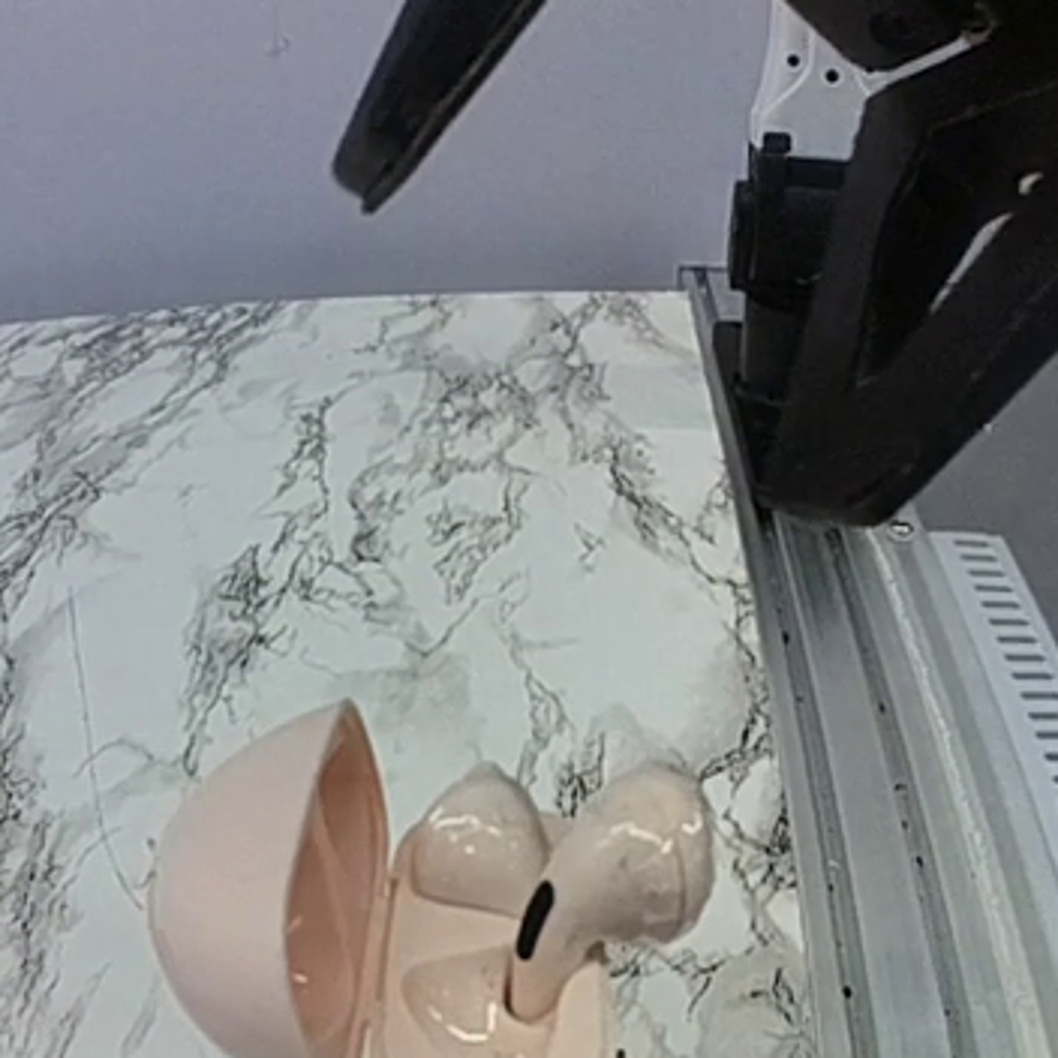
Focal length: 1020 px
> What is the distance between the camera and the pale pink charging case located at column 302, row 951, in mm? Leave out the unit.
72
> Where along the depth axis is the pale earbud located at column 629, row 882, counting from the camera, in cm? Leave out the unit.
8.1
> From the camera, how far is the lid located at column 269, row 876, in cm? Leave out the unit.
7.4
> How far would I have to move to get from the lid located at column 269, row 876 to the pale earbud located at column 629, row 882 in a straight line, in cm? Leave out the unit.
2.9
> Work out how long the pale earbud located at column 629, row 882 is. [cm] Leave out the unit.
2.5
